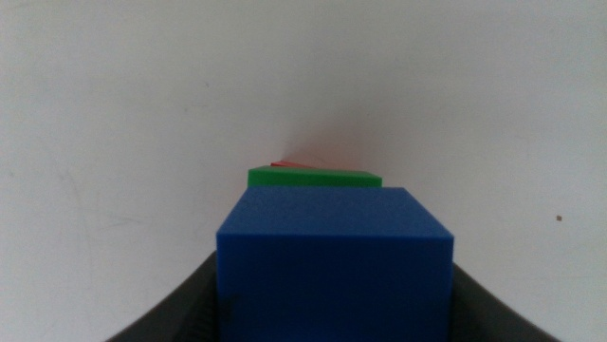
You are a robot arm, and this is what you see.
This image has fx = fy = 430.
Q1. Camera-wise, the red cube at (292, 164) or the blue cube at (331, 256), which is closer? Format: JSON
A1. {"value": "blue cube"}

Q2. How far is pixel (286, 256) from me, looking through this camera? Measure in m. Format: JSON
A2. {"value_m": 0.100}

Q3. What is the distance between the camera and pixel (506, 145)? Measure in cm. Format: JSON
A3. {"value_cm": 25.4}

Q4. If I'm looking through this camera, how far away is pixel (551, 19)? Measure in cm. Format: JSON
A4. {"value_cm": 25.1}

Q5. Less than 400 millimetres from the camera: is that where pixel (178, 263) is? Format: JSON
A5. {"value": true}

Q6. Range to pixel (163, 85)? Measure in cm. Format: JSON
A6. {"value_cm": 24.9}

